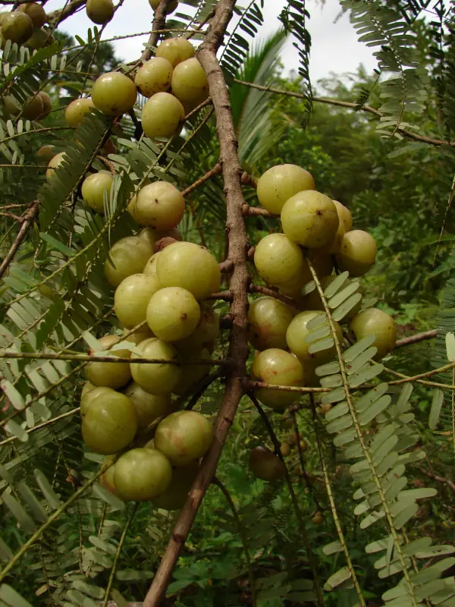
In reality, the ripe gooseberry at (109,423) is 27 millimeters wide.
In terms of distance to the camera, between the green fruit at (189,268) and the brown branch at (416,338) the larger belongs to the brown branch.
In camera coordinates, the ripe gooseberry at (109,423) has a depth of 309 millimeters.
The depth at the pale yellow fruit at (282,186) is 379 millimeters.
Relative to the camera, the cluster of amla fruit at (162,339) sits at a depth of 321 millimeters.
The object referred to as the green fruit at (189,268) is roughly 31 millimeters long.
